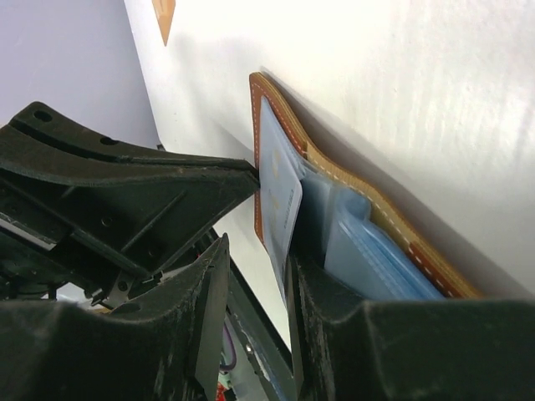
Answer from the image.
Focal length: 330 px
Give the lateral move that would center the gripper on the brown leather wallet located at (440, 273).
4.4 centimetres right
